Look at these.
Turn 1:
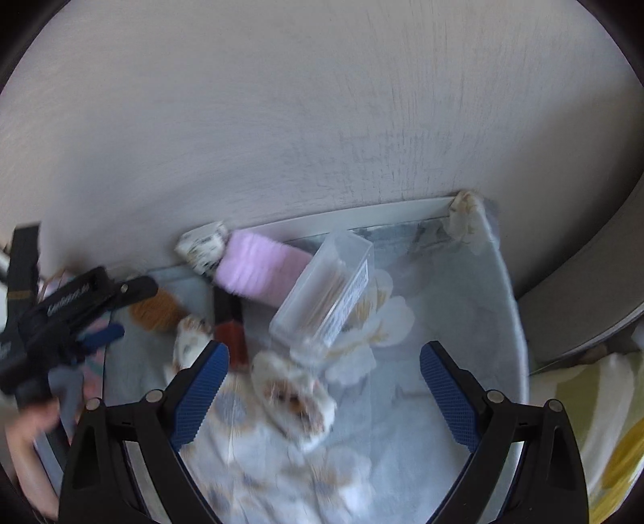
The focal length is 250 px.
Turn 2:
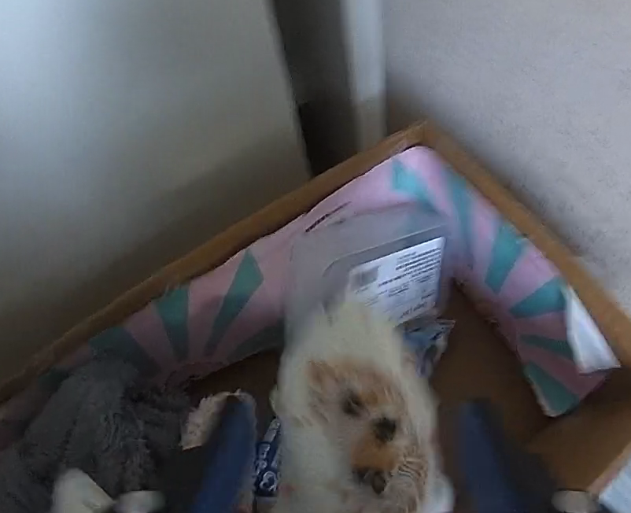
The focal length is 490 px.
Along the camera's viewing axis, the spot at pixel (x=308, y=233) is 19.5 cm out.
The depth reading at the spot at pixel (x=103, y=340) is 18.8 cm.
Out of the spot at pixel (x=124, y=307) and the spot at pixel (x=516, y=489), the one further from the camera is the spot at pixel (x=124, y=307).
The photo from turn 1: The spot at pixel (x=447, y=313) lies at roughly 15.8 cm from the camera.
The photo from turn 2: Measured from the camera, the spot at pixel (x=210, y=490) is 8.0 cm away.
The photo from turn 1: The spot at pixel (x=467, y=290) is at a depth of 16.1 cm.
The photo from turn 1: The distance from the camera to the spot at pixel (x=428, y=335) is 15.5 cm.
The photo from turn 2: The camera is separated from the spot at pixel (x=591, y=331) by 15.4 cm.
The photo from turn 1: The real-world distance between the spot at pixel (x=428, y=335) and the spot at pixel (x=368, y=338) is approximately 4.3 cm.
